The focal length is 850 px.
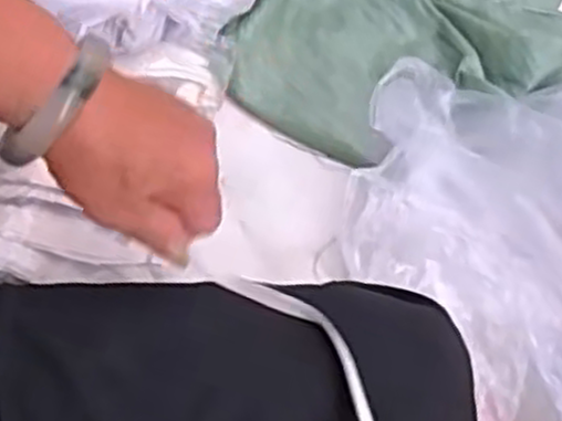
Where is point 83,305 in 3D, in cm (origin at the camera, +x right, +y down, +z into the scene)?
(-9.4, 4.4, 41.5)

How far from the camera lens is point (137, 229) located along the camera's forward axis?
0.394 metres

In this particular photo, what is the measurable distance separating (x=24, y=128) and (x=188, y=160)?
0.238ft

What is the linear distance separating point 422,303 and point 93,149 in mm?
196

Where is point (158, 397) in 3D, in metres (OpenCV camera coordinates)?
(-0.052, 0.079, 0.374)

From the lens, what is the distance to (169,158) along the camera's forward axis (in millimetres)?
376

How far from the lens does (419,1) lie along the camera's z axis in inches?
43.77

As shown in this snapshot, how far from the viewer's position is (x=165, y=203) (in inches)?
15.37

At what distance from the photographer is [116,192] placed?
0.369m

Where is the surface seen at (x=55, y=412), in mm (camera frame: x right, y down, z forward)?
(-92, 82, 364)

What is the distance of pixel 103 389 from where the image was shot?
1.212ft

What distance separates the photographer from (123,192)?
36.9 cm

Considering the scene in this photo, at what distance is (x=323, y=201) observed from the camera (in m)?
0.988

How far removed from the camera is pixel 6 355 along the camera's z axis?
1.216ft

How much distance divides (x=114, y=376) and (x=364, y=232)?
39.9 cm
